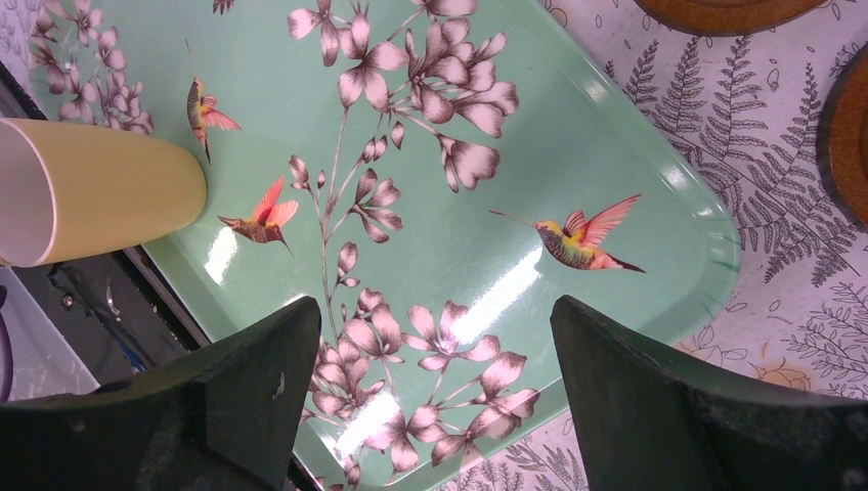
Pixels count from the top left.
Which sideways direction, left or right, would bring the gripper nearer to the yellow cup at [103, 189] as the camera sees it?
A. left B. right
A
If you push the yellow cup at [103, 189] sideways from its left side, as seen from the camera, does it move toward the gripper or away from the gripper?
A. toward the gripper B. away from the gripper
A
